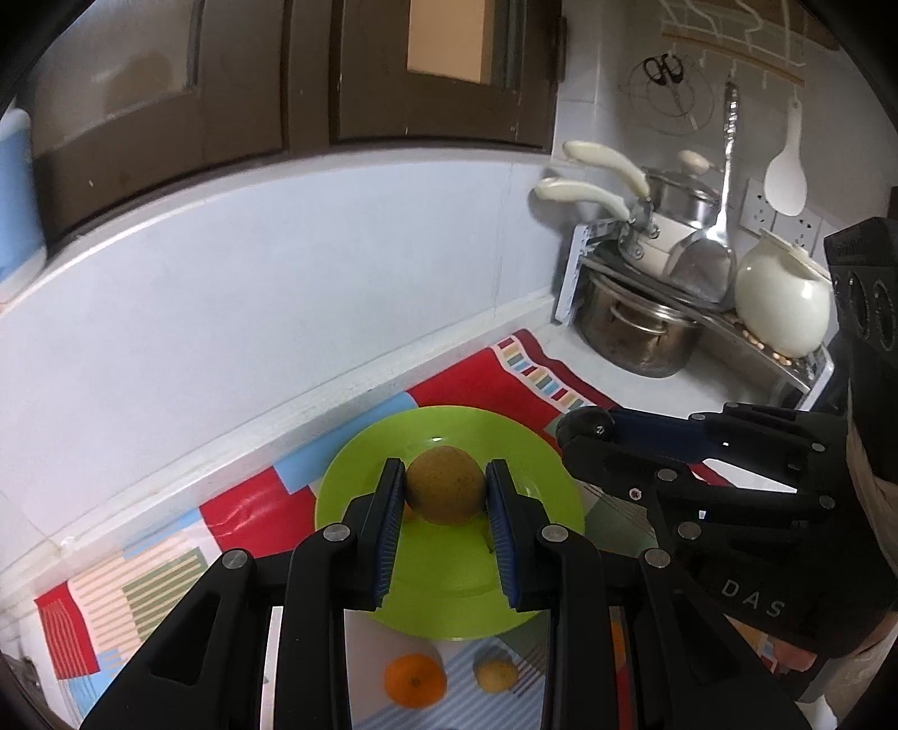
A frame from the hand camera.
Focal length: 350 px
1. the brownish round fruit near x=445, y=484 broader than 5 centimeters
no
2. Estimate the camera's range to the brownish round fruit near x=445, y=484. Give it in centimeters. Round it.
10
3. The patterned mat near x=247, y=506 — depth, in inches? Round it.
10
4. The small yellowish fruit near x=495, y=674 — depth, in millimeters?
158
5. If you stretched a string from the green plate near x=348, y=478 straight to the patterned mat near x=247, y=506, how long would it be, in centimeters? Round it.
10
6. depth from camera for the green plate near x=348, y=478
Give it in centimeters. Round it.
28
